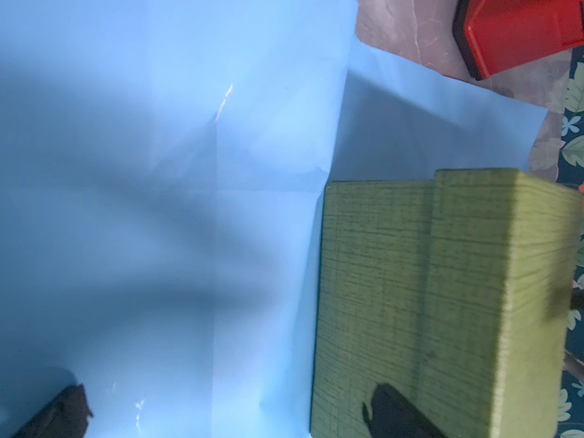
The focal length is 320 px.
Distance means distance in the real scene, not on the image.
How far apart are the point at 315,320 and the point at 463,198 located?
8.5 centimetres

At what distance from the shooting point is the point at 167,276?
0.343 ft

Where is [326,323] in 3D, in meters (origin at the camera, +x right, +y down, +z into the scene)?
(0.016, 0.048, 0.162)

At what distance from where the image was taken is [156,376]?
0.10m

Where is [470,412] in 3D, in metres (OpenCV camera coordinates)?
(0.059, 0.061, 0.120)

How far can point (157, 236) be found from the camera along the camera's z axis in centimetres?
10.1

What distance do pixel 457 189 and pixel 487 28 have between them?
7.59 inches

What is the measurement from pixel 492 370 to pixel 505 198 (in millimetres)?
52

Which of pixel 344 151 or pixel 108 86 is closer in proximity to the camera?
pixel 108 86

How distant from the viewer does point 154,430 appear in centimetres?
10.5

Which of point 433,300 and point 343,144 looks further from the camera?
point 343,144

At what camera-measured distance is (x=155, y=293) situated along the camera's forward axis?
0.335 ft

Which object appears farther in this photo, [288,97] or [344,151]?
[344,151]

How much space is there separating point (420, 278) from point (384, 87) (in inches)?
4.52

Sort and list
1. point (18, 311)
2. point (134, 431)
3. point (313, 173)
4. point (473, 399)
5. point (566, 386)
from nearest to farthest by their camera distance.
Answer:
1. point (18, 311)
2. point (134, 431)
3. point (473, 399)
4. point (313, 173)
5. point (566, 386)

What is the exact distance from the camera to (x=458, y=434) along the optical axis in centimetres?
12.1

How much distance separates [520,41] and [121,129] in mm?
287

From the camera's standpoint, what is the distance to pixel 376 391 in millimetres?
97

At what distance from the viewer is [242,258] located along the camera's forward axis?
129mm

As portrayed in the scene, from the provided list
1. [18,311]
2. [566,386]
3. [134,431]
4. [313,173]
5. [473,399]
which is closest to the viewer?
[18,311]

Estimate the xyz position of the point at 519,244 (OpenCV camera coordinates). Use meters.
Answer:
(0.072, 0.008, 0.119)

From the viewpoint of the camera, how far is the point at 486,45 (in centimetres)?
26.9
